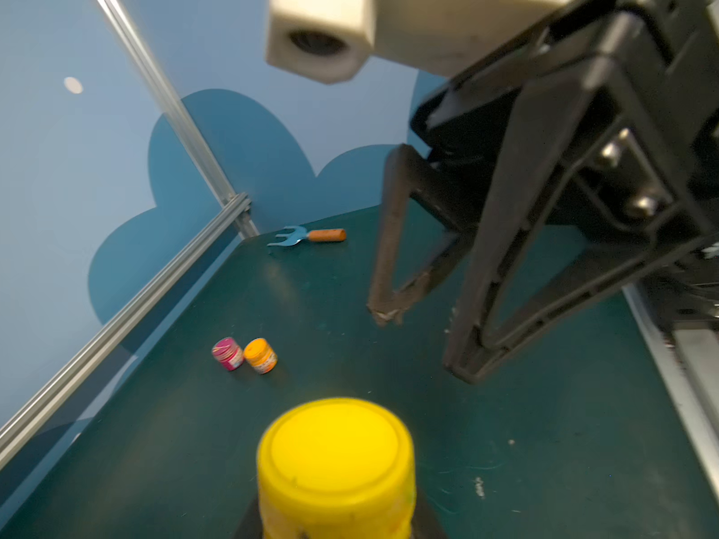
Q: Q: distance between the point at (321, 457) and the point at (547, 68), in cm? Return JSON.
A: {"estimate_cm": 11.7}
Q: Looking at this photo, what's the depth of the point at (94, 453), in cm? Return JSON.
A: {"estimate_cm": 36.5}
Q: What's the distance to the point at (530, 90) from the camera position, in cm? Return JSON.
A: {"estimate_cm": 9.8}
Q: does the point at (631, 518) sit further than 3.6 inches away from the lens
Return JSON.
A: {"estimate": true}
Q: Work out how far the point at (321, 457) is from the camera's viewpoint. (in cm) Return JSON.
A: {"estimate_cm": 6.2}
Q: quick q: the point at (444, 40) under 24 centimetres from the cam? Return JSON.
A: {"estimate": true}
